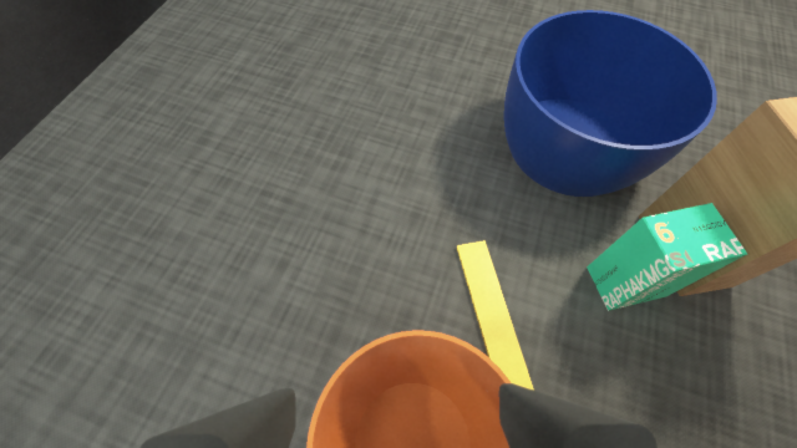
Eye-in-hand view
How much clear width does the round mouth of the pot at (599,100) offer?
About 133 millimetres.
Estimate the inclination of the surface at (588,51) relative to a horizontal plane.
About 84°.
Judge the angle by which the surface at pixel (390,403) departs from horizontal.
About 0°.
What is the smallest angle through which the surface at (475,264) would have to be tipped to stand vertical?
About 90°.
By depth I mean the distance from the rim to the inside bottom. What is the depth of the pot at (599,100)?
About 78 millimetres.
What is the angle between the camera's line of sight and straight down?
About 28°.
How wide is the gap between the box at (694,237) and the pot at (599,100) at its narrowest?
About 42 millimetres.
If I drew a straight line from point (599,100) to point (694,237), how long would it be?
About 188 millimetres.
